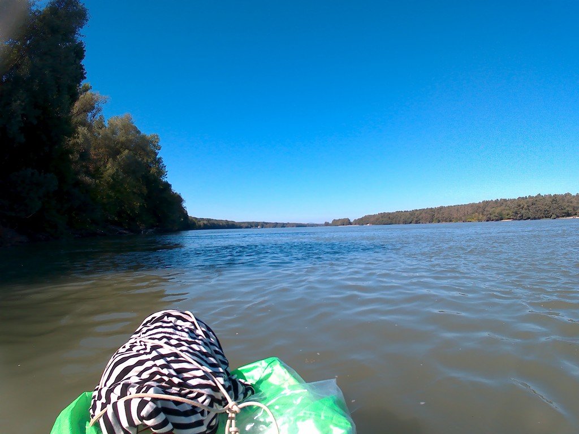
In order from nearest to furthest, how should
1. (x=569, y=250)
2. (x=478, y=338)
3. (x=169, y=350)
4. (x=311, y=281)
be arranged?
(x=169, y=350), (x=478, y=338), (x=311, y=281), (x=569, y=250)

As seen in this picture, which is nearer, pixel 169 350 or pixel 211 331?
pixel 169 350

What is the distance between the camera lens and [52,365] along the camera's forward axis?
10.7 feet

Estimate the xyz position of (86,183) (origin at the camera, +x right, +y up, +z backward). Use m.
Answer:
(-17.45, 2.85, -27.42)

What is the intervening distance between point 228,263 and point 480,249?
1017cm

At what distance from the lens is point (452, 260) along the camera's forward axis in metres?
10.1

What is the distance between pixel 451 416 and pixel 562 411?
2.70 feet

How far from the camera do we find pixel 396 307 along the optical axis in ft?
16.6

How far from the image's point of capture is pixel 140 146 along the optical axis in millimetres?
41844

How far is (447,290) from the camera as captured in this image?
6023 mm

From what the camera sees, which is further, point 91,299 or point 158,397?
point 91,299

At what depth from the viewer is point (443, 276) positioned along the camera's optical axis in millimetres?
7430

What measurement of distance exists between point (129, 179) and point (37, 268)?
96.8ft

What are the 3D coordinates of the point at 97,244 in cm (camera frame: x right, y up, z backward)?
(-1304, -190, -2164)

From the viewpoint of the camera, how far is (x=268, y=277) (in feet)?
26.9

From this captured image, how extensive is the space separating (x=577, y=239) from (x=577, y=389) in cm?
1745

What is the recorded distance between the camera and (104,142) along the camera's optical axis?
3809cm

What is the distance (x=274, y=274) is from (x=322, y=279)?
1530mm

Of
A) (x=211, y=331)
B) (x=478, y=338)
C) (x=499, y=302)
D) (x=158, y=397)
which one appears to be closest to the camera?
(x=158, y=397)

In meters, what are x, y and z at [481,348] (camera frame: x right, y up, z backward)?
(2.07, -1.43, -3.44)

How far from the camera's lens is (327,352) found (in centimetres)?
350

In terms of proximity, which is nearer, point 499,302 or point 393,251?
point 499,302

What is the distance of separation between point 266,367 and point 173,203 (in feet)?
176
